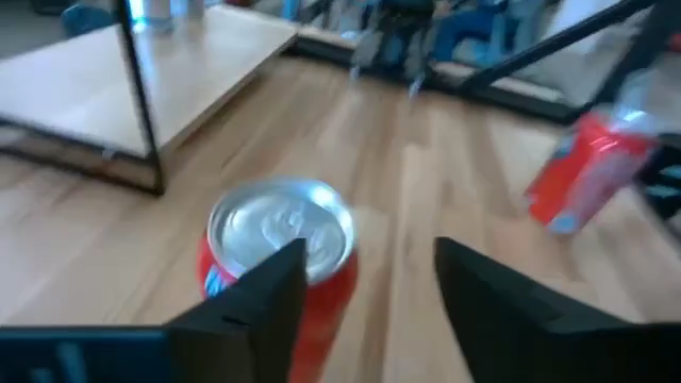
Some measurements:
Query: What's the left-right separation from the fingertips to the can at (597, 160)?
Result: Right 21.3cm.
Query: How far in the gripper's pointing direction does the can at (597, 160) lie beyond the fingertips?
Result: 19.6cm.
